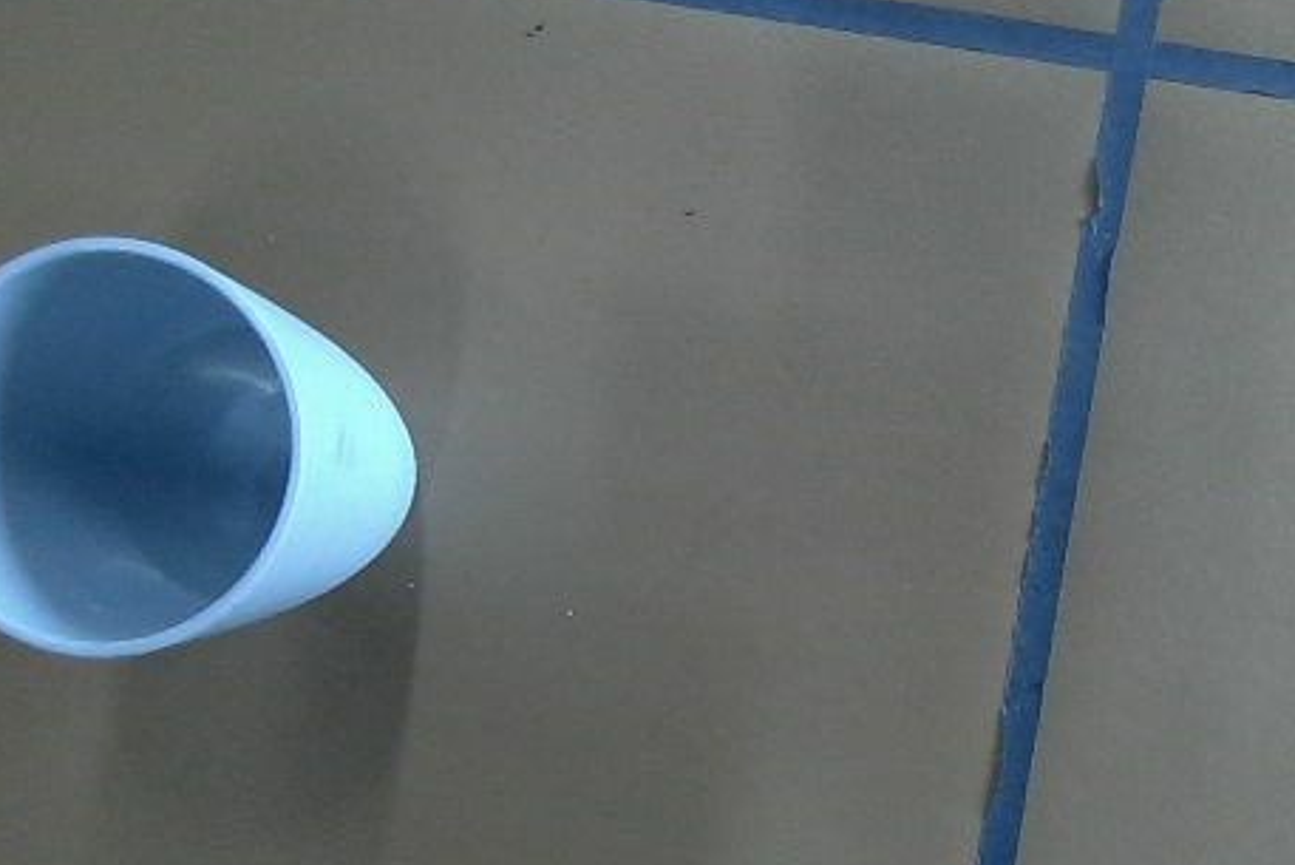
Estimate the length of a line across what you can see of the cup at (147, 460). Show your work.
Physical size ≈ 8.0 cm
Edges: (37, 645), (250, 290)
Size in pixels = √((250 - 37)² + (645 - 290)²) = 414 px
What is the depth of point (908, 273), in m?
0.350
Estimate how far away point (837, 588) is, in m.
0.349
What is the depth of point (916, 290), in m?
0.350
